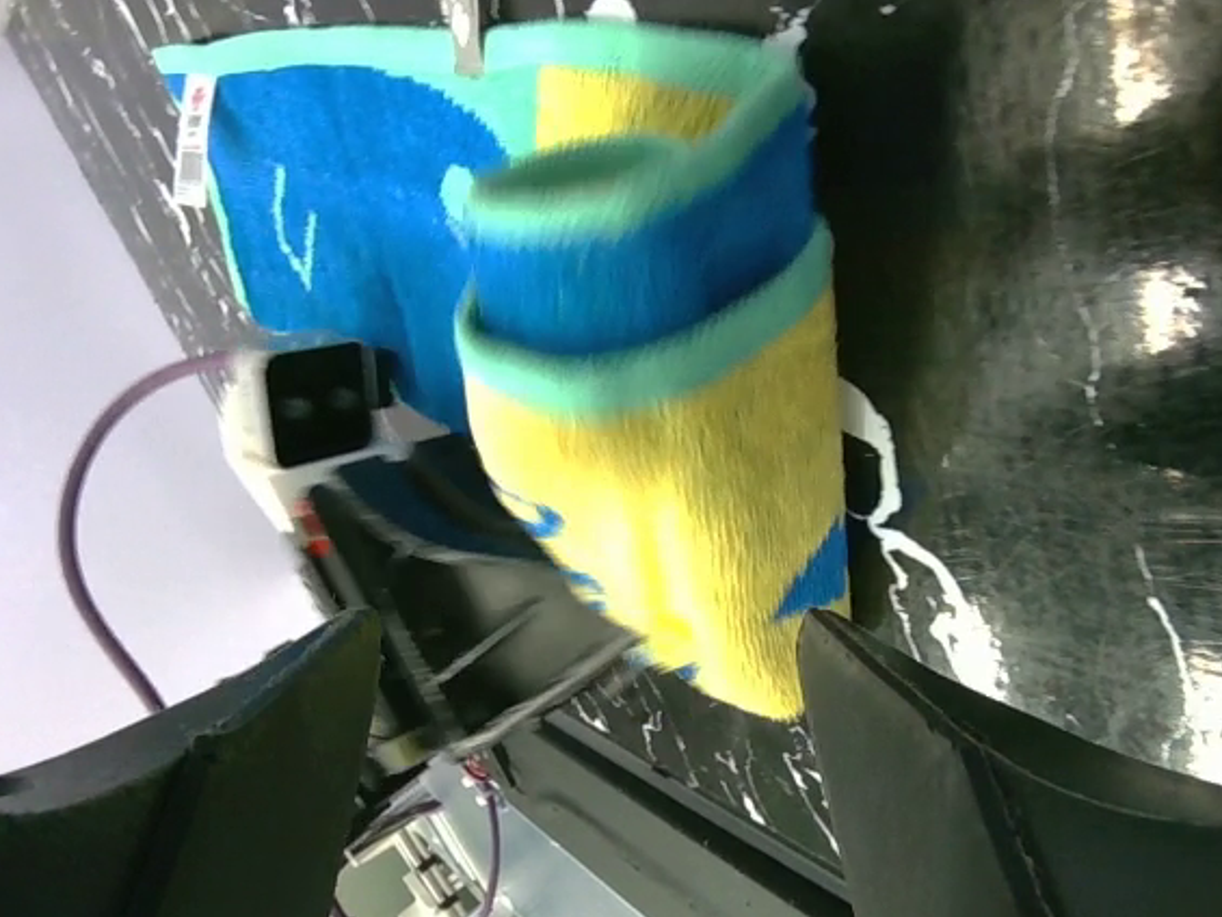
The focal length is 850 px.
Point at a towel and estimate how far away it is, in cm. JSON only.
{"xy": [647, 349], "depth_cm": 13.8}
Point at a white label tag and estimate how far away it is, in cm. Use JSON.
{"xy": [195, 104], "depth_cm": 34.4}
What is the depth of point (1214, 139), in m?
0.103
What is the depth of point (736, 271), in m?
0.136
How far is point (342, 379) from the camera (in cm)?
30.3
